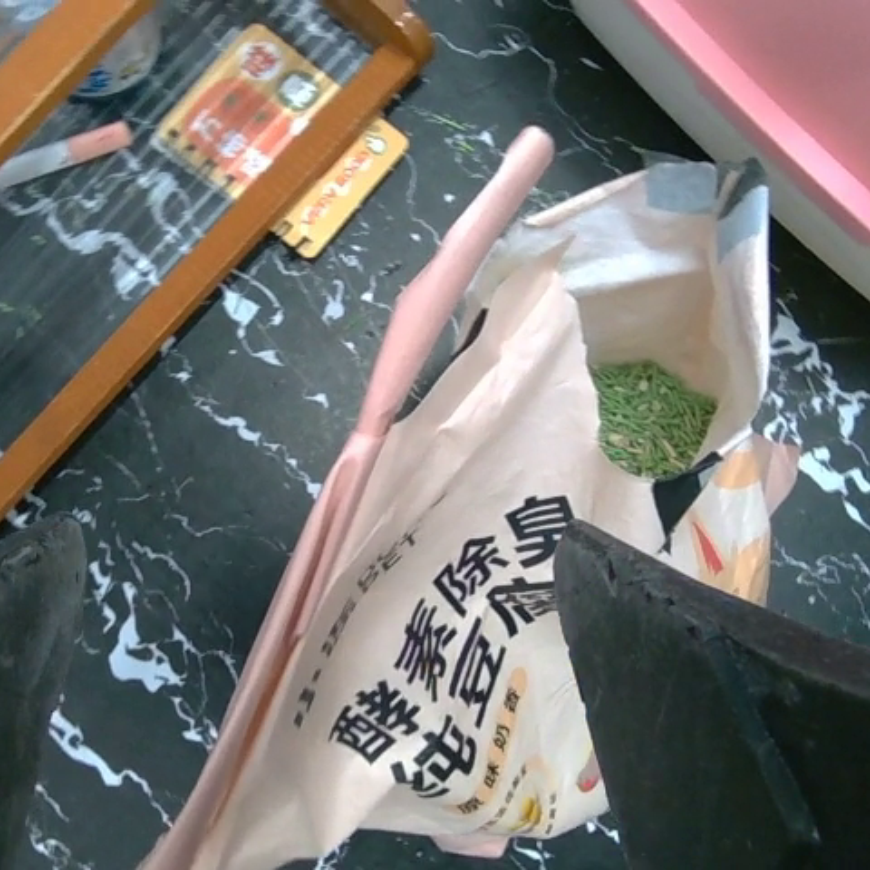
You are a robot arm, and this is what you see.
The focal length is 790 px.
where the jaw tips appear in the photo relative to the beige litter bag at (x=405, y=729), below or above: above
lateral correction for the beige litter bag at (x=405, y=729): right 1 in
